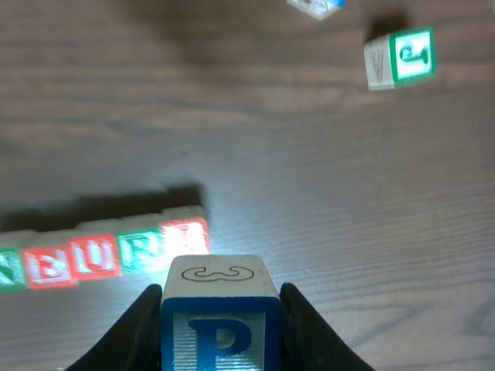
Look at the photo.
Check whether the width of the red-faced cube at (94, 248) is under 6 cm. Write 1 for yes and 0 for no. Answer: 1
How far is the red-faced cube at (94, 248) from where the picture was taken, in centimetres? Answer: Around 21.8 cm.
